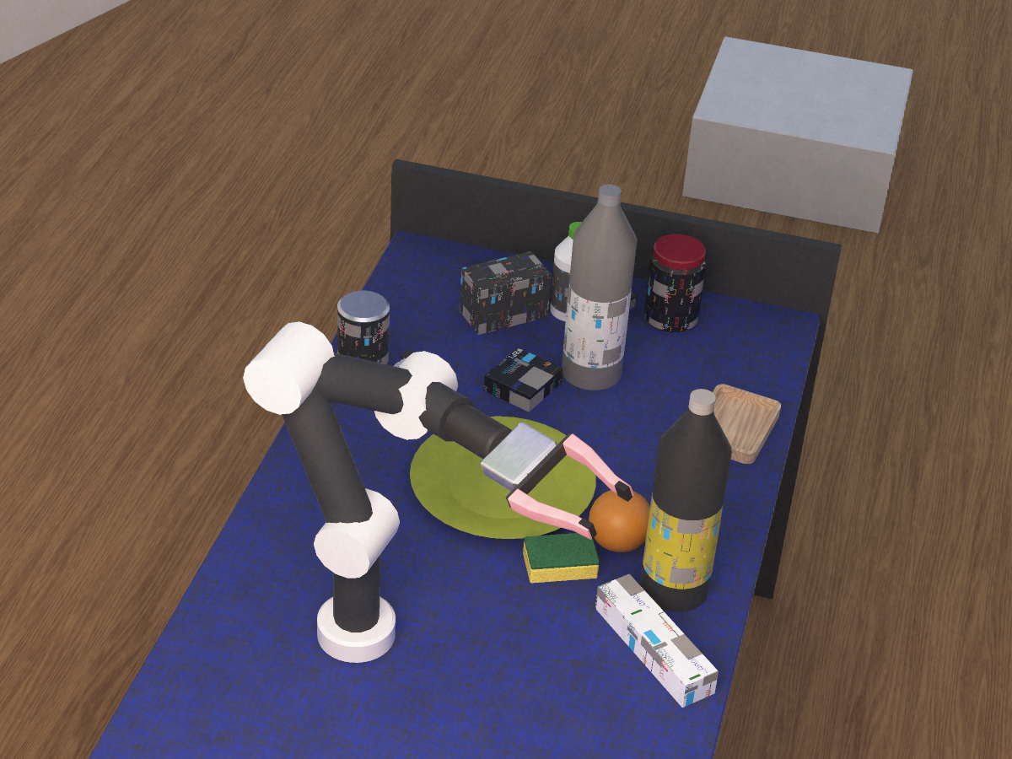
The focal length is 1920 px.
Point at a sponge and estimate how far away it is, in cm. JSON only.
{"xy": [560, 557], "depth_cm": 243.1}
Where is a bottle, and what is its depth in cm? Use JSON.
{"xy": [599, 295], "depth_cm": 265.1}
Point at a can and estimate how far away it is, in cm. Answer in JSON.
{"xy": [363, 326], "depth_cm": 268.0}
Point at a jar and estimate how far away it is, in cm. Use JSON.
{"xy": [675, 282], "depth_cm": 281.1}
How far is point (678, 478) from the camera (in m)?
2.280
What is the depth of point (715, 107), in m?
4.207
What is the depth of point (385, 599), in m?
2.399
